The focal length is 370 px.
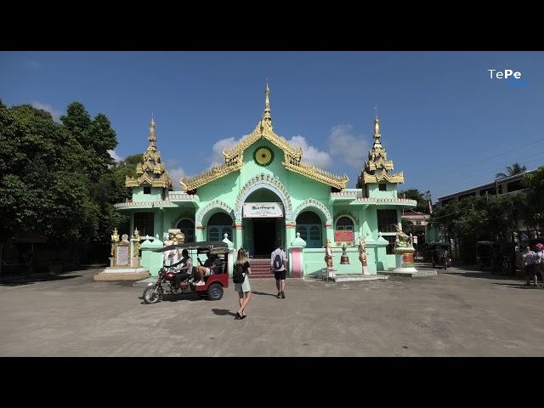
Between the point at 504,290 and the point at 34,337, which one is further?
the point at 504,290

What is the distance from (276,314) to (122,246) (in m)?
13.1

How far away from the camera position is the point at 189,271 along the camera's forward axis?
440 inches

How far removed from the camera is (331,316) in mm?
8258

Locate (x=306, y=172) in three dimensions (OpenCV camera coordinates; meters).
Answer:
(1.83, -1.65, 19.50)

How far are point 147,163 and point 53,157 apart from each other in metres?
6.49

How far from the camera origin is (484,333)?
260 inches

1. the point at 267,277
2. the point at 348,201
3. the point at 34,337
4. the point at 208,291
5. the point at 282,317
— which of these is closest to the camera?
the point at 34,337

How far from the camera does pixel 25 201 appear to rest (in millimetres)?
15445

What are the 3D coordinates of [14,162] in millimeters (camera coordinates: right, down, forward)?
(-11227, -1794, 15953)

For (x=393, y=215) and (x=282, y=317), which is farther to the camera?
(x=393, y=215)

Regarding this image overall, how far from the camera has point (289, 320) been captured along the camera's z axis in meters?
7.86

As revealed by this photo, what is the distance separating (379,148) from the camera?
25219mm

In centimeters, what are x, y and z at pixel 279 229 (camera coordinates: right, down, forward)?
(42, 151, 2141)

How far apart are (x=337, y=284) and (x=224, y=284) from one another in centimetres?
551

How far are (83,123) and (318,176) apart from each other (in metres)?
20.7

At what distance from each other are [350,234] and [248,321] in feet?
47.8

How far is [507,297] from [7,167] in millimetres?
19427

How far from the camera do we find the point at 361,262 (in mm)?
17016

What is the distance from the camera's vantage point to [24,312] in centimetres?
942

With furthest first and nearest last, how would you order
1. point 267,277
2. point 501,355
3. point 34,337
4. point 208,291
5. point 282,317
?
point 267,277
point 208,291
point 282,317
point 34,337
point 501,355

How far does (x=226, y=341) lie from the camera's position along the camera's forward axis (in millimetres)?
6281

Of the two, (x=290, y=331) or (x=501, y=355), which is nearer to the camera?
(x=501, y=355)
